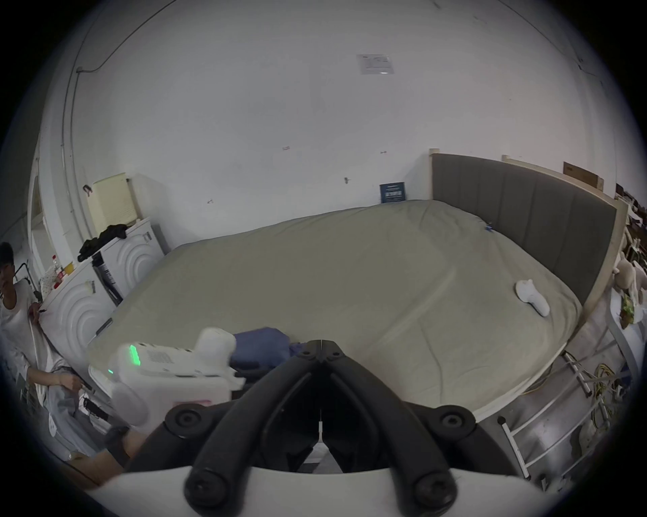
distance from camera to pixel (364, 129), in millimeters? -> 1006 mm.
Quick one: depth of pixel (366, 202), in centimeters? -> 125.0 cm.
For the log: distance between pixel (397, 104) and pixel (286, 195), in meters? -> 0.968 m.
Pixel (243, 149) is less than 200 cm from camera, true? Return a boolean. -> True
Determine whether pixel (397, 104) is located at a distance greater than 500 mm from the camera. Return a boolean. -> True
